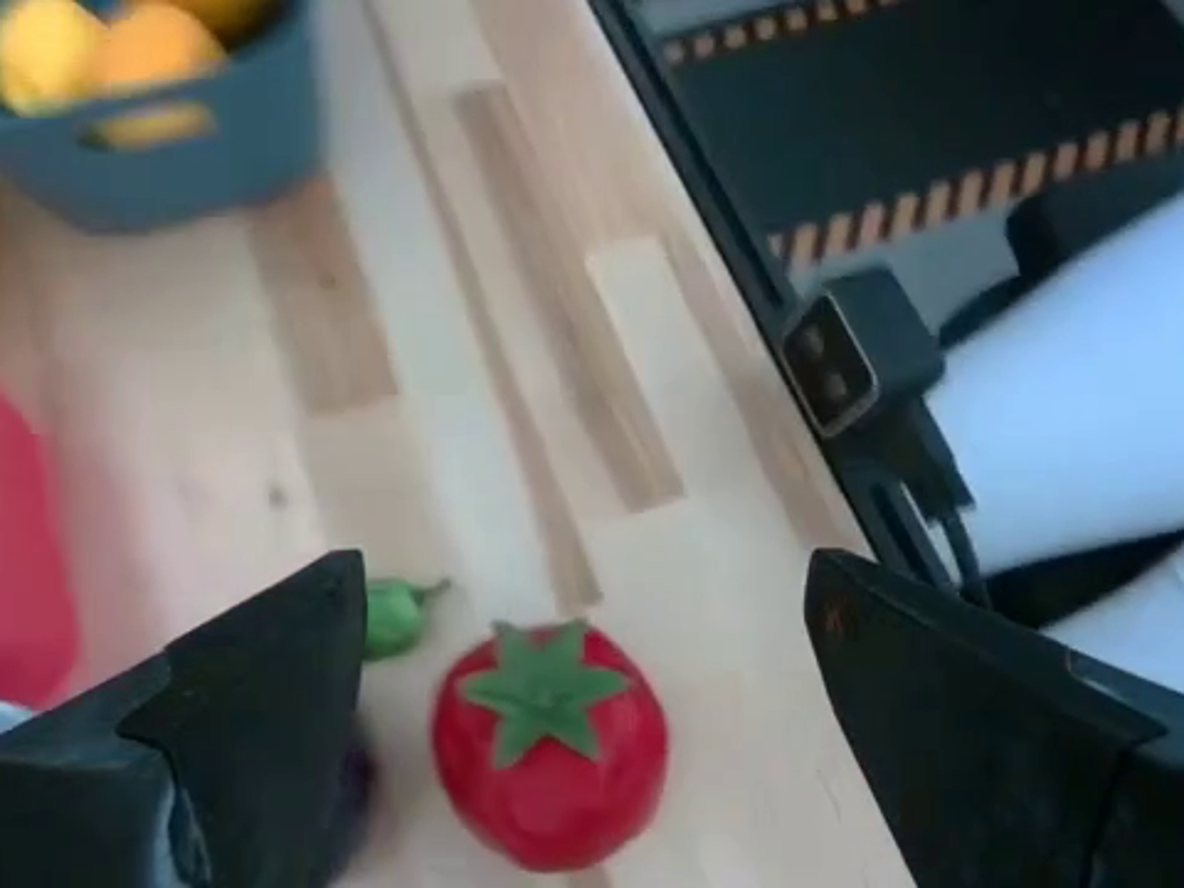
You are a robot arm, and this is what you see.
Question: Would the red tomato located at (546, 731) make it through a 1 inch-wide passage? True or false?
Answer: False.

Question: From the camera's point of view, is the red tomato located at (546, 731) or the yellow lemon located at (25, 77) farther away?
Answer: The yellow lemon.

